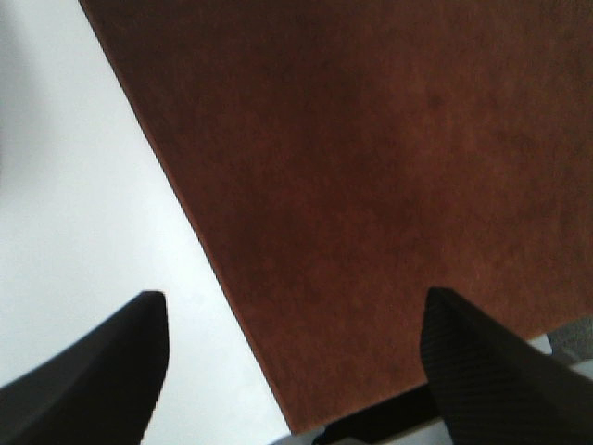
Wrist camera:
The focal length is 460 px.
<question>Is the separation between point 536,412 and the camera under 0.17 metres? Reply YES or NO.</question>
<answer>YES.</answer>
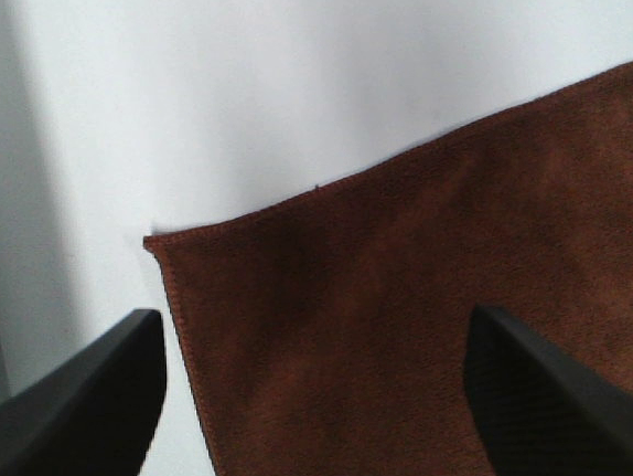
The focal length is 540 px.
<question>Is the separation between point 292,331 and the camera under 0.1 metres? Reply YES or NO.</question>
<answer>NO.</answer>
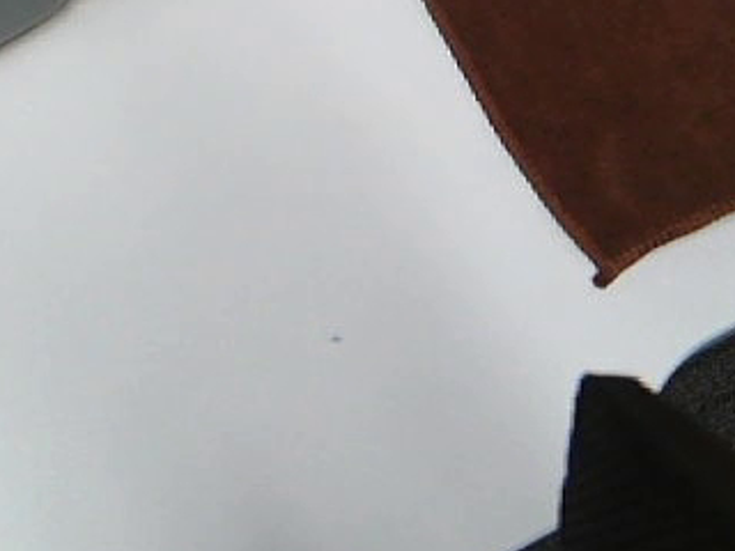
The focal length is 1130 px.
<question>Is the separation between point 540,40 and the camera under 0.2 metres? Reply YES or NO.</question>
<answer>NO.</answer>
